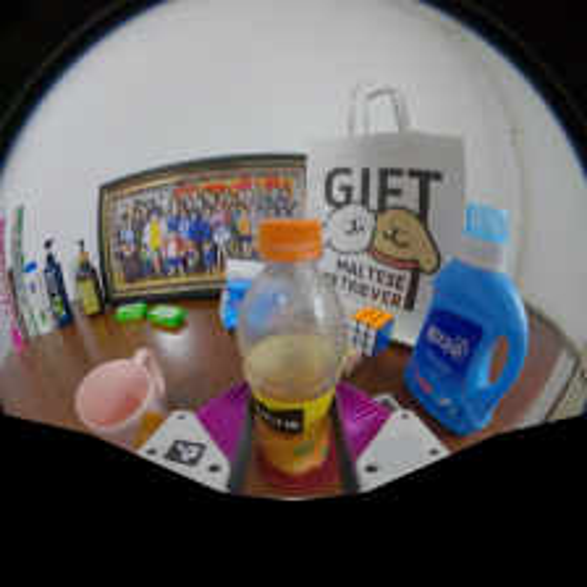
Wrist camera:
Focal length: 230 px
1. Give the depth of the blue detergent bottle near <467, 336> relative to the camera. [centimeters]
~17.2 cm.
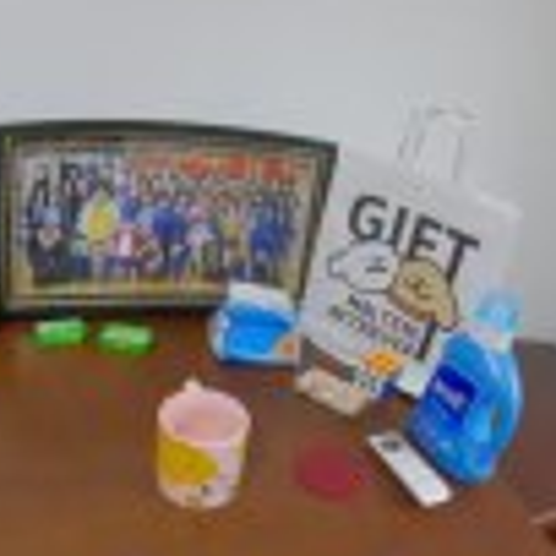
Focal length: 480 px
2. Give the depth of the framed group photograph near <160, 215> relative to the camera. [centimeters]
~83.2 cm.
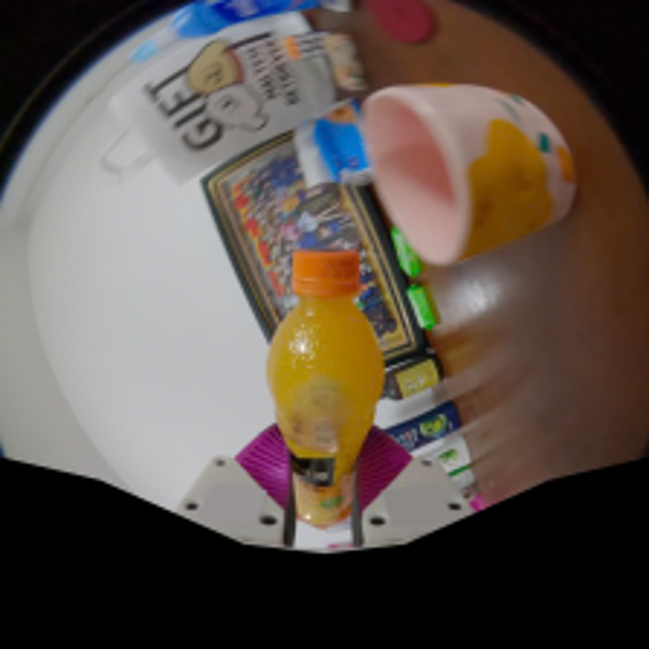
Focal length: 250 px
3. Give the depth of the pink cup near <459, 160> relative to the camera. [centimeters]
~6.1 cm.
